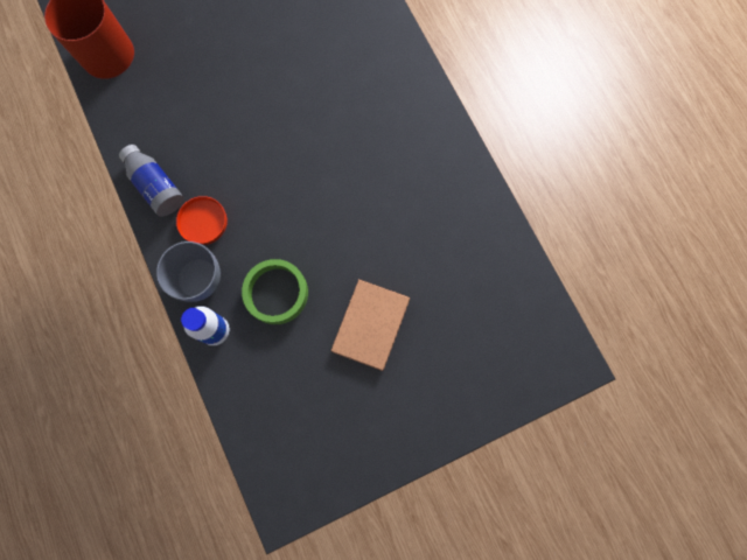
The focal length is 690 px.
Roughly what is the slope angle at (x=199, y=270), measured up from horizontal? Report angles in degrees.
approximately 0°
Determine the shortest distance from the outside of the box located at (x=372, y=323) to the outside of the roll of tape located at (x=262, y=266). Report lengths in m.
approximately 0.063 metres
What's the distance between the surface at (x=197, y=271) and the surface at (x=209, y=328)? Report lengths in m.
approximately 0.128 metres
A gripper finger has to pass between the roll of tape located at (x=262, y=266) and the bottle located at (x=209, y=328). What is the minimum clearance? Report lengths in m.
approximately 0.037 metres
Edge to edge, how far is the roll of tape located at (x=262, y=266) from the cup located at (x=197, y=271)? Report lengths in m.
approximately 0.034 metres
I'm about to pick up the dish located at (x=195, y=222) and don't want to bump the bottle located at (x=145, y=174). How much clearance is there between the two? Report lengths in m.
approximately 0.007 metres
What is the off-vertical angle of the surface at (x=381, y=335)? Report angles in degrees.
approximately 90°
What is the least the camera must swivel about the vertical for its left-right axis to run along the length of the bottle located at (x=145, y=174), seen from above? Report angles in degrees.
approximately 51°
